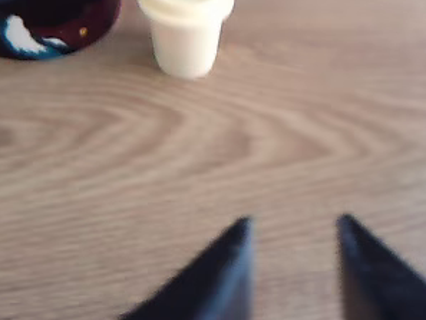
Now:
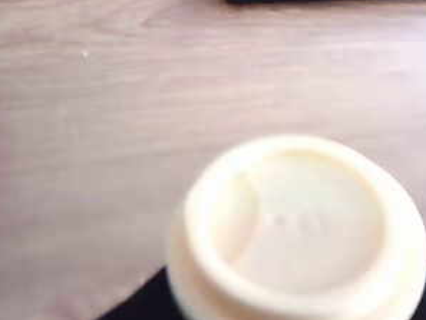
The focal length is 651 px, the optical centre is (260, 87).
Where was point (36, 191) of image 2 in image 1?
out of view
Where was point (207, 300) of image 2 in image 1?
moved
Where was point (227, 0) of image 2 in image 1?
out of view
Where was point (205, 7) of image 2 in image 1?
out of view
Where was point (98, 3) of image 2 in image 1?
out of view
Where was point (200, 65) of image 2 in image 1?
out of view
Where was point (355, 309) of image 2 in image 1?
moved
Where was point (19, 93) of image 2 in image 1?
out of view
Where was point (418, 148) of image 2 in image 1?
out of view
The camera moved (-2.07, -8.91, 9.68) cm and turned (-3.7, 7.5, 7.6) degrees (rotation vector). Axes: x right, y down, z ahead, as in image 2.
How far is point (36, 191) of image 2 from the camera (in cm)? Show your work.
Same point in image 1: out of view, so can't triangulate
Depth ~ 20.4 cm
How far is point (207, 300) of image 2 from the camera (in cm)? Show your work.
Same point in image 1: it moved, so can't triangulate
Depth ~ 7.9 cm
